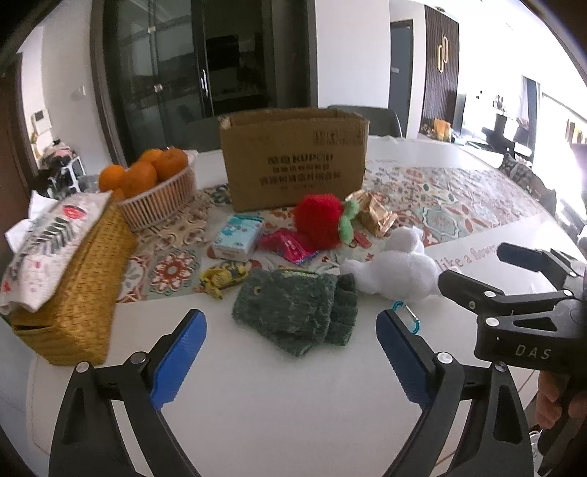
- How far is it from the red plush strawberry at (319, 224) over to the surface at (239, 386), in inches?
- distance from the red plush strawberry at (319, 224) to the surface at (239, 386) is roughly 8.2 inches
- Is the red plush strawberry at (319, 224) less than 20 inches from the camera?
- Yes.
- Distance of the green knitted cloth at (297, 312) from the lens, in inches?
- The green knitted cloth at (297, 312) has a depth from the camera of 8.2 inches.
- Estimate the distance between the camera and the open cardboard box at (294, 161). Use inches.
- The open cardboard box at (294, 161) lies at roughly 13.0 inches from the camera.
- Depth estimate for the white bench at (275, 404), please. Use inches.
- The distance from the camera to the white bench at (275, 404) is 6.7 inches.
